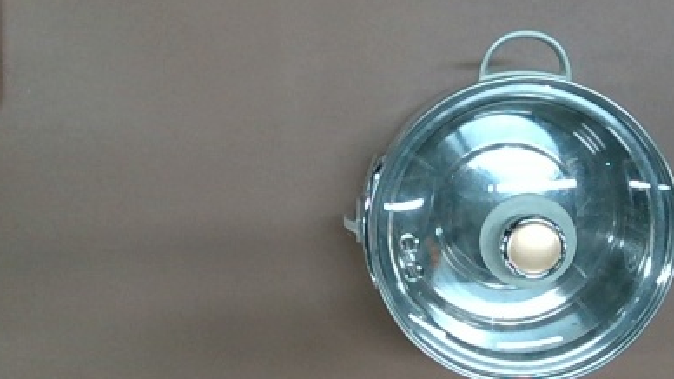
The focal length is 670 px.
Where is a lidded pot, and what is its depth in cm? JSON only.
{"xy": [520, 225], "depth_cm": 47.9}
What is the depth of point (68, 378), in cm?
67.1
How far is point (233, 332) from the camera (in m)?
0.666
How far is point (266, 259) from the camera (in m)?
0.659
